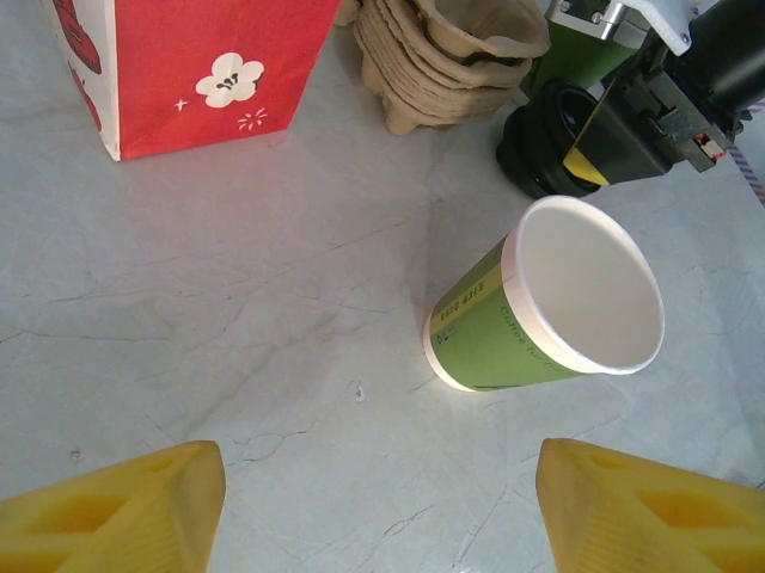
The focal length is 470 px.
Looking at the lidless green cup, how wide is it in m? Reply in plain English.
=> About 0.111 m across.
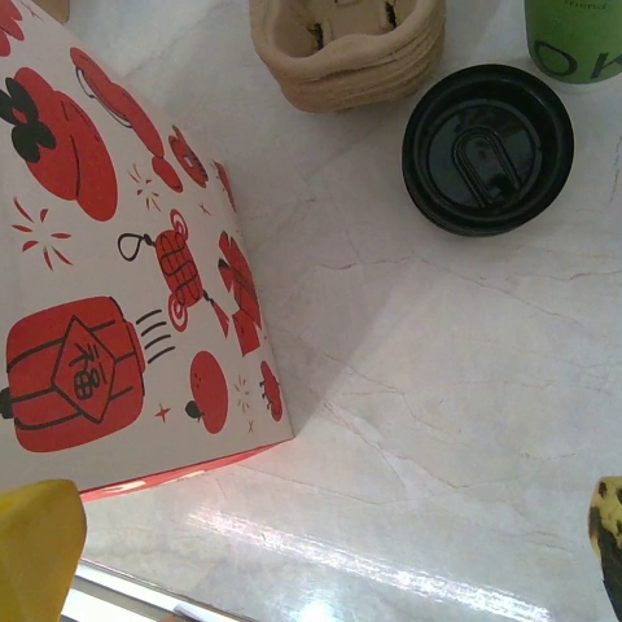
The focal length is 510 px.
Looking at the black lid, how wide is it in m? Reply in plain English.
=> About 0.090 m across.
